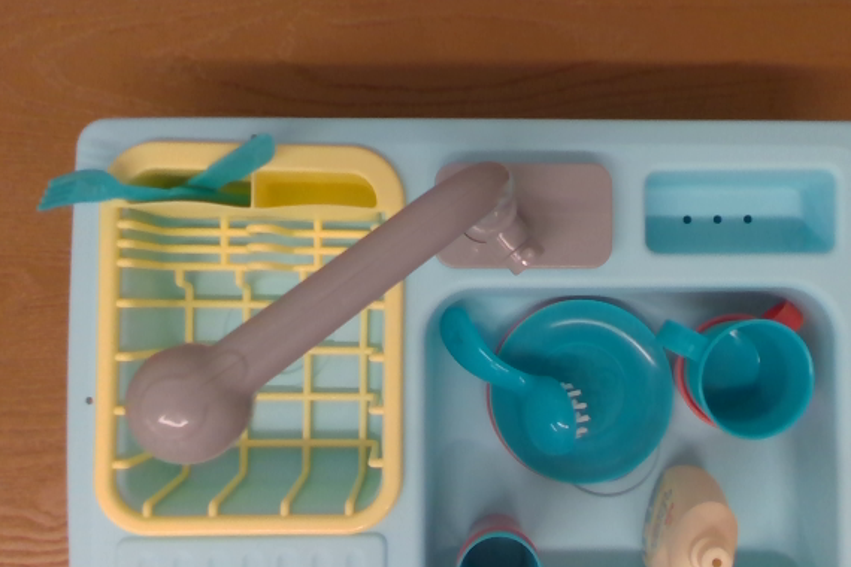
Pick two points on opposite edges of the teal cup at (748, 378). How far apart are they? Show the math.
True size ≈ 6.0 cm
Edges: (686, 378), (812, 378)
Size in pixels = 812 - 686 = 126 px
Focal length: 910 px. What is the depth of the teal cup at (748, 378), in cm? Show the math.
Depth = focal length * true size / size in pixels = 910 * 6.0 / 126 = 43.3 cm
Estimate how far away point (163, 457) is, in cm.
24.6
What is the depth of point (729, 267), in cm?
44.0
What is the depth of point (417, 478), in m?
0.435
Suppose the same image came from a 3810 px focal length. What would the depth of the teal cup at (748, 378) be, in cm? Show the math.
Depth = focal length * true size / size in pixels = 3810 * 6.0 / 126 = 181.4 cm
